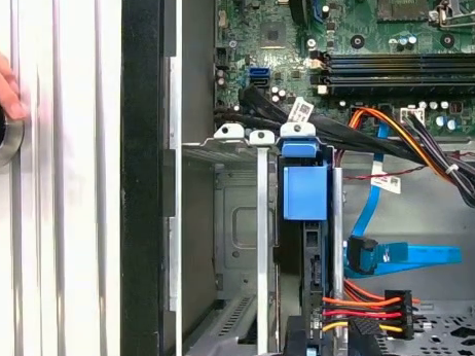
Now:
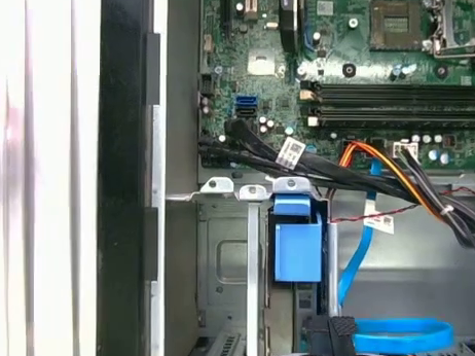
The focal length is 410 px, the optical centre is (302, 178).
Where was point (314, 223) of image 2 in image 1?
[319, 166]
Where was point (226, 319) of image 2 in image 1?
[242, 282]
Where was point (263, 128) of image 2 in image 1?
[275, 97]
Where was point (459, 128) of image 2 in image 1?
[465, 94]
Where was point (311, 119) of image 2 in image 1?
[320, 87]
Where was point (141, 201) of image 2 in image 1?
[160, 143]
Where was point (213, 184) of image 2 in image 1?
[225, 130]
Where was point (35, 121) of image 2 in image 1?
[63, 98]
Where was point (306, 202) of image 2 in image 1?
[312, 145]
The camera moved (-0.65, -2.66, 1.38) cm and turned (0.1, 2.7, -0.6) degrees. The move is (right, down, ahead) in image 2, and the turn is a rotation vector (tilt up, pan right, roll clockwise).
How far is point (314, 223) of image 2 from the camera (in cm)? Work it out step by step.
Match in image 1: (319, 166)
Lens distortion: small
Corrected for the turn = (319, 166) rotated by (-0.1, -2.7, 0.6) degrees = (300, 167)
Disparity in y = 167 − 223 = -56 px
Pixels from centre = 167 − 178 = -11 px
Depth = (focal length × move down − pixels from centre × move ahead) ÷ disparity = (410 × (-2.66) − (-11) × 1.38) ÷ (-56) = (-1090.6 − (-15.18)) ÷ (-56) = -1075.42 ÷ (-56) = 19.2 cm
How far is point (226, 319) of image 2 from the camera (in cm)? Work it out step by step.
Match in image 1: (242, 282)
Lens distortion: small
Corrected for the turn = (242, 282) rotated by (-0.1, -2.7, 0.6) degrees = (221, 283)
Disparity in y = 283 − 319 = -36 px
Pixels from centre = 283 − 178 = 105 px
Depth = (focal length × move down − pixels from centre × move ahead) ÷ disparity = (410 × (-2.66) − 105 × 1.38) ÷ (-36) = (-1090.6 − 144.9) ÷ (-36) = -1235.5 ÷ (-36) = 34.3 cm
